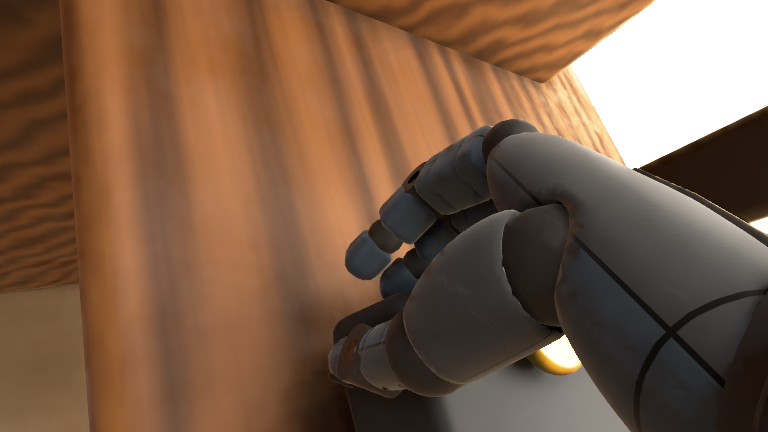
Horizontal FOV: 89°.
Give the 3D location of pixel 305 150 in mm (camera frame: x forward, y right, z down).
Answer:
(231, -46, -39)

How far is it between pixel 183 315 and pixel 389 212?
92mm

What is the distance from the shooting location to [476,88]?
1.339ft

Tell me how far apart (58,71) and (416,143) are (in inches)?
10.89

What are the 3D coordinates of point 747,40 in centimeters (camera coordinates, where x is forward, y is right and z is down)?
(163.0, 150.8, -72.8)

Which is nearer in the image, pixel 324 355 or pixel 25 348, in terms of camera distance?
pixel 324 355

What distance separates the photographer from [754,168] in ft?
0.854

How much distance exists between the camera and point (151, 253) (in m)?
0.159

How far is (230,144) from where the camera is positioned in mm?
202

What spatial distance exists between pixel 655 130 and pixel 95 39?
2.248 m

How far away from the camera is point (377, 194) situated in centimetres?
25.2

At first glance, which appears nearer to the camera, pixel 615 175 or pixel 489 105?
pixel 615 175

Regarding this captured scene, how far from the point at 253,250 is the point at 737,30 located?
89.63 inches

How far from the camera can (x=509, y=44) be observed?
0.436m

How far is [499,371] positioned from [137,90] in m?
0.199

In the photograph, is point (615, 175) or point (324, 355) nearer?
point (615, 175)

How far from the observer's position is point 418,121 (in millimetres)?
317

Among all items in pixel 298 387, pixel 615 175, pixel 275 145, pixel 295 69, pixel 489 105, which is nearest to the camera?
pixel 615 175

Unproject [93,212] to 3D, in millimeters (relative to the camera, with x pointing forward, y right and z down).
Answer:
(156, -116, -1)

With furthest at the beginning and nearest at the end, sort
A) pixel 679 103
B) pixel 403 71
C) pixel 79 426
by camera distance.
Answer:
pixel 679 103, pixel 79 426, pixel 403 71

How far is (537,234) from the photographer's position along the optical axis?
0.069 m

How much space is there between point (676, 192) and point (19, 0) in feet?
1.154

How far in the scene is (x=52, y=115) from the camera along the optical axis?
0.335 metres
